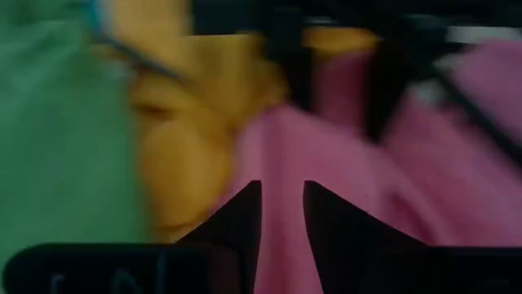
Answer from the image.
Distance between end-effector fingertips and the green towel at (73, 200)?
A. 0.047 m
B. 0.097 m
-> B
